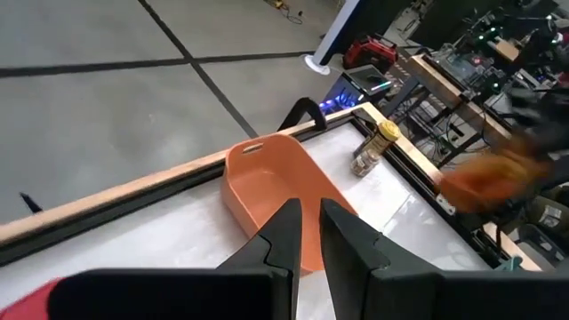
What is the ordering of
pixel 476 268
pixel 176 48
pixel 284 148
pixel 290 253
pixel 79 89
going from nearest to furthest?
pixel 290 253 → pixel 284 148 → pixel 476 268 → pixel 79 89 → pixel 176 48

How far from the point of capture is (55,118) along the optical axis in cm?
132.9

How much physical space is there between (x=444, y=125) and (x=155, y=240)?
2873 millimetres

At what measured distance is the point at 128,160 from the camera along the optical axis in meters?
1.359

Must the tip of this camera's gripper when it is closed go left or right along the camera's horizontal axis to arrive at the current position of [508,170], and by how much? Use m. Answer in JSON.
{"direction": "right", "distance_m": 0.273}

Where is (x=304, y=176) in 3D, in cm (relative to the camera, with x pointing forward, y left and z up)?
(47.6, -3.0, -2.3)

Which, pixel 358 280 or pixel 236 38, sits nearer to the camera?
pixel 358 280

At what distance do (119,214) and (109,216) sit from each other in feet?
0.035

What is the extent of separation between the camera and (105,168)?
1284 mm

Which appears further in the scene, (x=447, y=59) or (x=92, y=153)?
(x=447, y=59)

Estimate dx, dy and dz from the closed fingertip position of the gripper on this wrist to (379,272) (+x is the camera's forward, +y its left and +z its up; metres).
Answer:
(-0.053, -0.008, -0.003)

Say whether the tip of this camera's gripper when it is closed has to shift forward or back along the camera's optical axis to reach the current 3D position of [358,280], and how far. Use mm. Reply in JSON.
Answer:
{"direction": "back", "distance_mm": 45}

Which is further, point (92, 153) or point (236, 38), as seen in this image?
point (236, 38)

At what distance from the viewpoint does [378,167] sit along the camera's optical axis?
69.2 cm

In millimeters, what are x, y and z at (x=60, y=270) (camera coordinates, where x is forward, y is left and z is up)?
(296, 234, -112)

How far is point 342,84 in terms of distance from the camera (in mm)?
1818

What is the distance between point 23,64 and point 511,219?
6.786 feet

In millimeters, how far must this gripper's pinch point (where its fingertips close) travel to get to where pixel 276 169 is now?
396

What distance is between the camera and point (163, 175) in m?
0.407

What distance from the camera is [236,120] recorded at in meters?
1.866

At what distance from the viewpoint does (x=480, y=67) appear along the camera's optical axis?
177.7cm

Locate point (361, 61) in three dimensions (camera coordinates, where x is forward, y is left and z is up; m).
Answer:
(3.114, -0.812, 1.095)

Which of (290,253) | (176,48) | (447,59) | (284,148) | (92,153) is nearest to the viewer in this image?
(290,253)

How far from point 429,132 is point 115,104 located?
96.99 inches

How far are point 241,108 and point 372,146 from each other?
147.3 centimetres

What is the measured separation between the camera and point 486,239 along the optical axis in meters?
0.665

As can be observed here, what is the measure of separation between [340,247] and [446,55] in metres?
2.102
